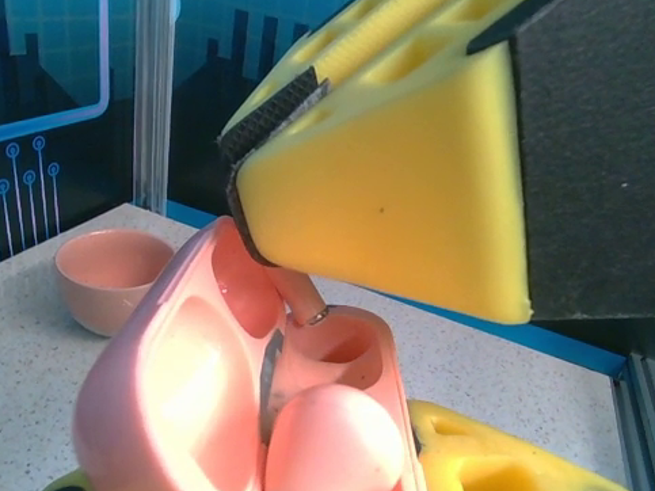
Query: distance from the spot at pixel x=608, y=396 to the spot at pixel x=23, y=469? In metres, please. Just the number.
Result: 0.580
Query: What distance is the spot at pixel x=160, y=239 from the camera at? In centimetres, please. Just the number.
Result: 56.9
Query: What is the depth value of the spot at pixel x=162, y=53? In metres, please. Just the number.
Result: 0.731
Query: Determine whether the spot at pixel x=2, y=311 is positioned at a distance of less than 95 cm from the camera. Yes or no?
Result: Yes
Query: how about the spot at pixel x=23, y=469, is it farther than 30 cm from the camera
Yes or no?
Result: Yes
